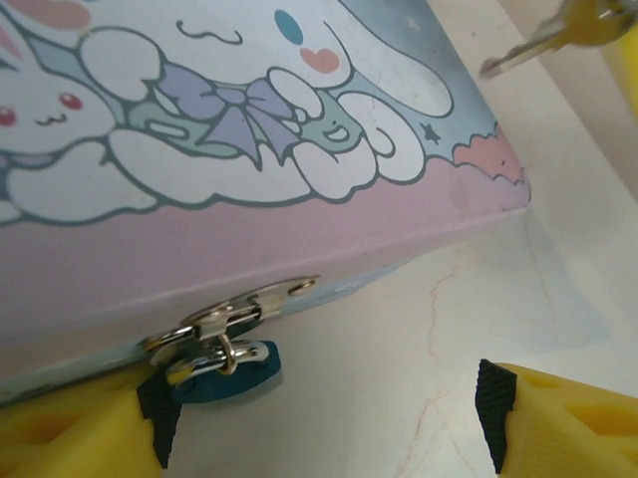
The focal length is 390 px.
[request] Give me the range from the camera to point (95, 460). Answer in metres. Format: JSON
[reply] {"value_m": 0.063}
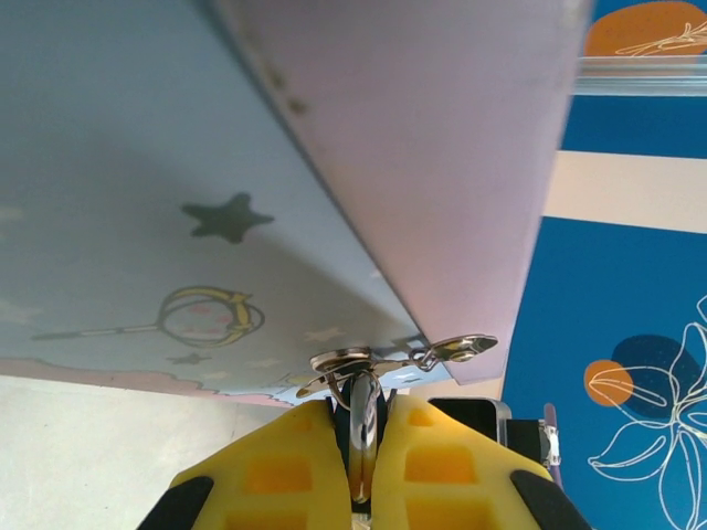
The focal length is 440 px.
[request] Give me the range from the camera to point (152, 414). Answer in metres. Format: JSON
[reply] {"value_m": 0.164}
